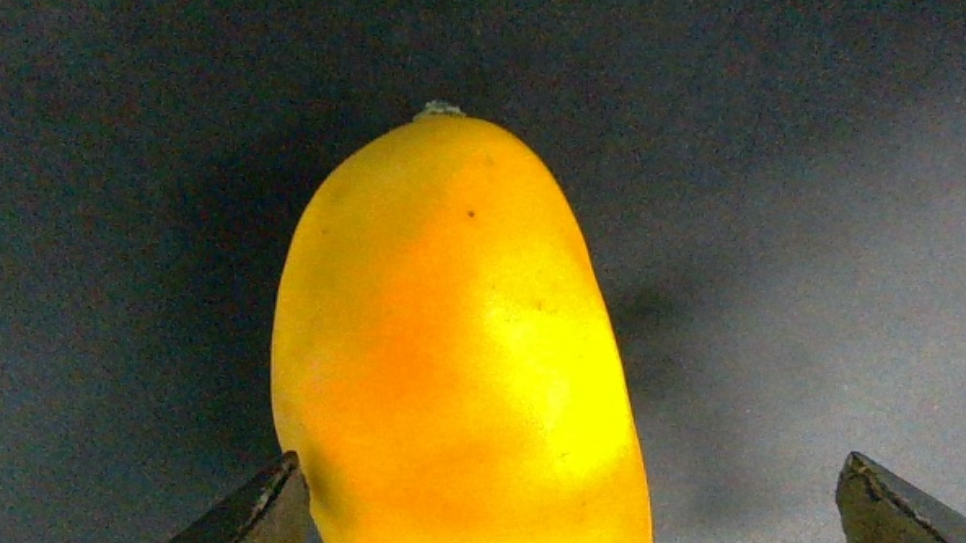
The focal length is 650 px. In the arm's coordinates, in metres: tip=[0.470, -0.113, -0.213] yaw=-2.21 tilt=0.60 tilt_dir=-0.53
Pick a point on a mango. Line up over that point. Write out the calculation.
Mango: pixel (465, 411)
Spot straight below the gripper: (556, 468)
Offset right in the picture ≈ -0.013 m
Offset up in the picture ≈ 0.009 m
Picture right, in the arm's axes = (cos(yaw), sin(yaw)) = (cos(-2.21), sin(-2.21)) = (-0.597, -0.803)
Picture up, in the arm's axes = (-sin(yaw), cos(yaw)) = (0.803, -0.597)
Move = offset right × picture right + offset up × picture up = -0.013 × (-0.597, -0.803) + 0.009 × (0.803, -0.597) = (0.015, 0.005) m
Goal = tip + move = (0.470, -0.113) + (0.015, 0.005) = (0.485, -0.108) m
Length of the move = √(0.015² + 0.005²) = 0.016 m
Lined up before the move (within 0.02 m)? 0.016 < 0.02, so yes
